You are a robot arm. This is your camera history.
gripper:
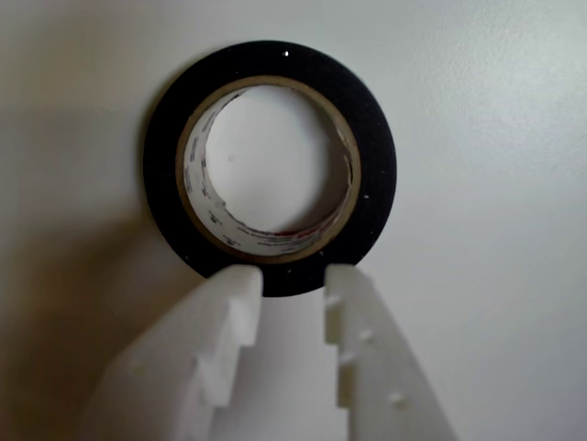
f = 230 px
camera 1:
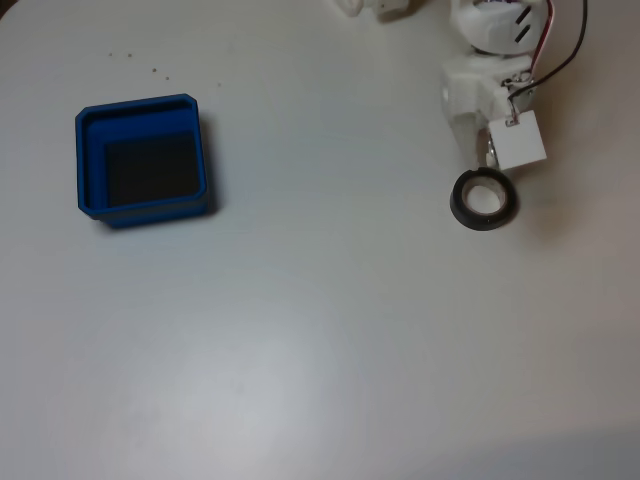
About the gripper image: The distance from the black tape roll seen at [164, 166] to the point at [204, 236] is four centimetres.
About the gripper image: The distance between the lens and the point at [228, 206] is thirteen centimetres.
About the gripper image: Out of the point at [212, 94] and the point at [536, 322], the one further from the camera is the point at [536, 322].
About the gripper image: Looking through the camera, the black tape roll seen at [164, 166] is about eleven centimetres away.
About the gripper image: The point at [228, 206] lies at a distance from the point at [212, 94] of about six centimetres.
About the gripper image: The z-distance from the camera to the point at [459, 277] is thirteen centimetres.
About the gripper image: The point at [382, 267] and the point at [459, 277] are five centimetres apart.
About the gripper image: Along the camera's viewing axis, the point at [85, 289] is fourteen centimetres out.
